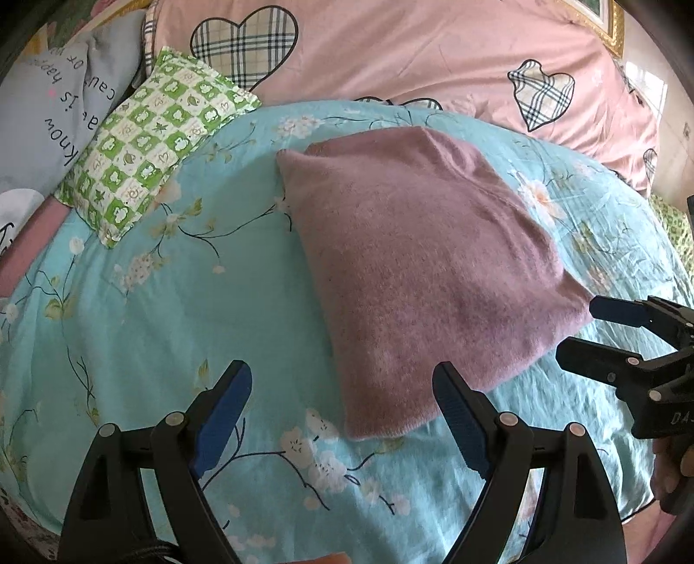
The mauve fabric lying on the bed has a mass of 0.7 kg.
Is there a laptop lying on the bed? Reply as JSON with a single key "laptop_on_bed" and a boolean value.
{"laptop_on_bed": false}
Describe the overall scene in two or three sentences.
A mauve piece of fabric lies on a light blue floral bed cover, with pillows and pink heart-patterned fabric around the far edge. Black gripper fingers reach in from the bottom of the view, and another black gripper is visible on the right, held by a hand.
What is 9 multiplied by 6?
Nine multiplied by six is 54.
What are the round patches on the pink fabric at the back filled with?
The patches are heart-shaped rather than round, and they are filled with a plaid pattern.
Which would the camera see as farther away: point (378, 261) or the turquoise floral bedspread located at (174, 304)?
The turquoise floral bedspread located at (174, 304).
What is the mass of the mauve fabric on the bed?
0.7 kg
